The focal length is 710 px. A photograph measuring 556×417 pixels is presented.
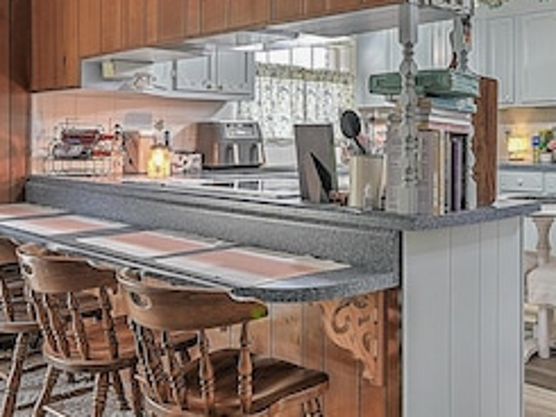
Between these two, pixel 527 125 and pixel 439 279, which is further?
pixel 527 125

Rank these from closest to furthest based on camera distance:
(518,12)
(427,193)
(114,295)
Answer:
(427,193)
(114,295)
(518,12)

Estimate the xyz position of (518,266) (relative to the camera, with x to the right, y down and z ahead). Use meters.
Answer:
(0.81, 0.19, 2.32)

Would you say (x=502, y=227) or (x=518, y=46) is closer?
(x=502, y=227)

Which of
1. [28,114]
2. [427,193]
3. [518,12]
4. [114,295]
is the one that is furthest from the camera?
[518,12]

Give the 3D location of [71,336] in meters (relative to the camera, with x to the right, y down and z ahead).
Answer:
(-0.64, 0.40, 2.49)

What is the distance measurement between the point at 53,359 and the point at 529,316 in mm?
2981

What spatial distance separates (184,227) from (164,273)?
0.75 m

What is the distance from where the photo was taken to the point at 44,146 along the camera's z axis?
4275 mm

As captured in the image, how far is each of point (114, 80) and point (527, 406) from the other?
101 inches

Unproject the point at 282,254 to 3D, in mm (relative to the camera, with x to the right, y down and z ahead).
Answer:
(27, 144, 2349)

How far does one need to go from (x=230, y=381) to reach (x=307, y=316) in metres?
0.39

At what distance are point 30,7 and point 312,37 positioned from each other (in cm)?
198

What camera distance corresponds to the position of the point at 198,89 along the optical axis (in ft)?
14.6

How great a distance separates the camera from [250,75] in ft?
15.5

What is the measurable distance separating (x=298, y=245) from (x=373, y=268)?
36 cm

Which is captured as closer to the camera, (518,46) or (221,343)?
(221,343)

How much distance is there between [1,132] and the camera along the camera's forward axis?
13.5 ft

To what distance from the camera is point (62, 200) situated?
3.87m

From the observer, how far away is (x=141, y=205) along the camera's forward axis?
3.23 m

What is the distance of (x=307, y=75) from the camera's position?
5665 mm

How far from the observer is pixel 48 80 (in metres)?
3.98

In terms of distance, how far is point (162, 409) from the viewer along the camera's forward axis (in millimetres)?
2001
